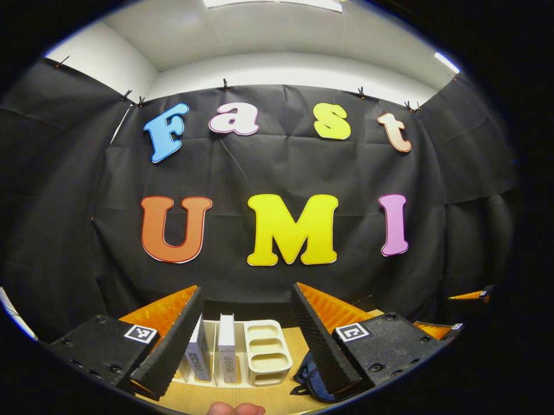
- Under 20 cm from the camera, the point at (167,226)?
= no
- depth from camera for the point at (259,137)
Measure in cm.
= 65.6
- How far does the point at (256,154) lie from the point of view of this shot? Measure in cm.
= 64.7
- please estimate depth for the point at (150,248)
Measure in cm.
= 55.5
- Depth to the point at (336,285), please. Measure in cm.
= 62.5
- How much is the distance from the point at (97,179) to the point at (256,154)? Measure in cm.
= 70.4
